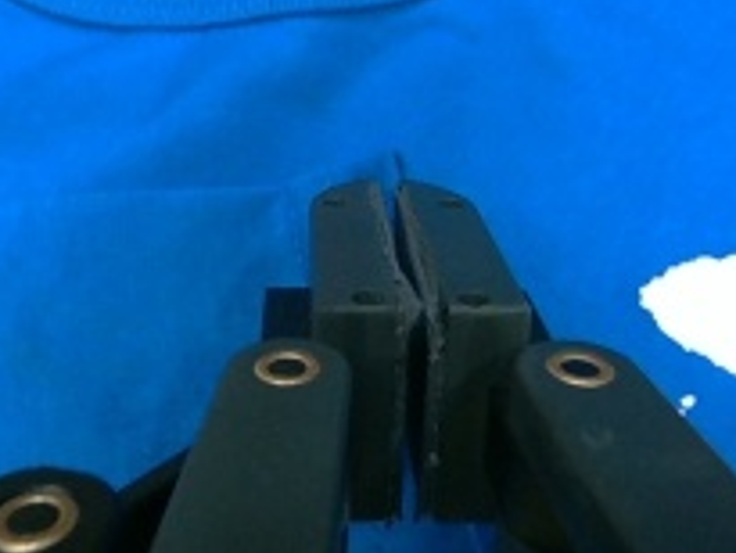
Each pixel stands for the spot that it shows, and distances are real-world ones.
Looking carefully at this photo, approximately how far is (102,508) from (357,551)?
3.8 cm

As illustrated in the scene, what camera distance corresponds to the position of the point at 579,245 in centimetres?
11.9

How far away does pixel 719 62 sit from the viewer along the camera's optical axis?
130 mm

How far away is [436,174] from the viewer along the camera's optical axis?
0.123 metres

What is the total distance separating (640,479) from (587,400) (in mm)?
10

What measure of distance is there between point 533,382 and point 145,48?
9.1cm

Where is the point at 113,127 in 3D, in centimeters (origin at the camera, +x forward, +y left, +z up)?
(10.5, 3.5, 2.1)

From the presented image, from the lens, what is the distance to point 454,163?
12.3cm

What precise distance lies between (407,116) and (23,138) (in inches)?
2.35

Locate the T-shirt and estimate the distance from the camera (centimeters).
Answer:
(156, 84), 12.4 centimeters

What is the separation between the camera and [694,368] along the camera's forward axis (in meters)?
0.114

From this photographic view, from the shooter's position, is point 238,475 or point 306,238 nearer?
point 238,475

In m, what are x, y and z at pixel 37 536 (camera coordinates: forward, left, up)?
(0.057, 0.025, -0.019)

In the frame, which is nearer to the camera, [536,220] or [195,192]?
[195,192]

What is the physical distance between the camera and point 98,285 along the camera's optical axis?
0.095 metres

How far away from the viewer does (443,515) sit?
0.085 m

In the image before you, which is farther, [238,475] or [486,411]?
[486,411]

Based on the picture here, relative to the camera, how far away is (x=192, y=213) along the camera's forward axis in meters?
0.099
